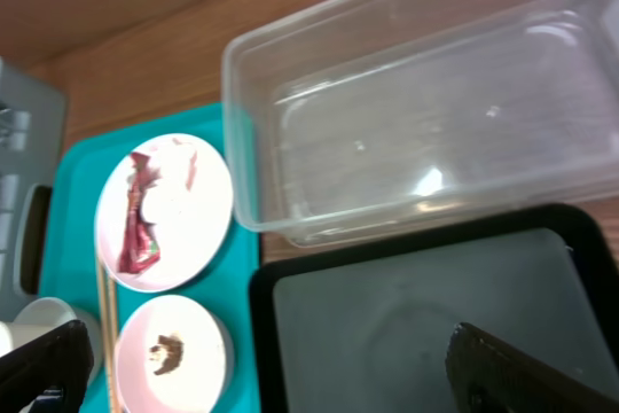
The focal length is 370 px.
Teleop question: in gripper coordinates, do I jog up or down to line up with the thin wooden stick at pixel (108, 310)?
Down

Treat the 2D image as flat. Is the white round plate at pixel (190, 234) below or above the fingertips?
Above

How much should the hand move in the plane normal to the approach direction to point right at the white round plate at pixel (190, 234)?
Left 8.7 cm / down 13.1 cm

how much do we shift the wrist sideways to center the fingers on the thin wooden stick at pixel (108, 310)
Left 18.9 cm

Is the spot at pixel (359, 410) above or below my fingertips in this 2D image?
Below

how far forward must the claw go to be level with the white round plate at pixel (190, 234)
29.1 cm

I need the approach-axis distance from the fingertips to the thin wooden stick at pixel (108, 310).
27.2 cm

